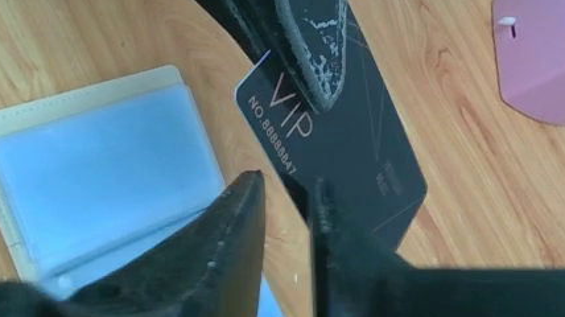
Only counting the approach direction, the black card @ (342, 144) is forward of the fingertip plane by 0.6 inches.
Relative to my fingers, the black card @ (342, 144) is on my right.
